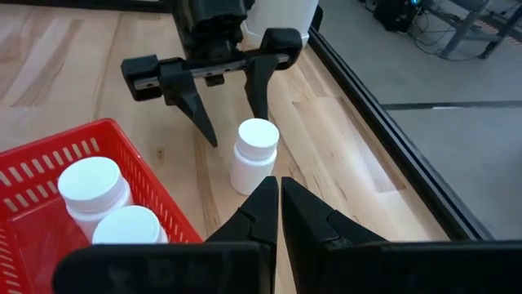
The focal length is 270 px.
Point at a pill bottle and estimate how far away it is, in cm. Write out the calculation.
Position in the image: (131, 225)
Edge pixels: (98, 224), (160, 224)
Span in pixels = 160 - 98 = 62 px
Physical span: about 3.4 cm
Distance from the camera = focal length * physical span / span in pixels = 270 * 3.4 / 62 = 14.8 cm
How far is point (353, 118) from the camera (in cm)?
38.1
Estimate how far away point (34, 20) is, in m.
0.431
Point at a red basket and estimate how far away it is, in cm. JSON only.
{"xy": [41, 233], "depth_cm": 21.0}
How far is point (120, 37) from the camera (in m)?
0.436
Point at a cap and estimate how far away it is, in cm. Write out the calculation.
Position in the image: (258, 131)
Edge pixels: (237, 135), (276, 142)
Span in pixels = sqrt((276 - 237)^2 + (142 - 135)^2) = 40 px
Physical span: about 3.3 cm
Distance from the camera = focal length * physical span / span in pixels = 270 * 3.3 / 40 = 22.3 cm
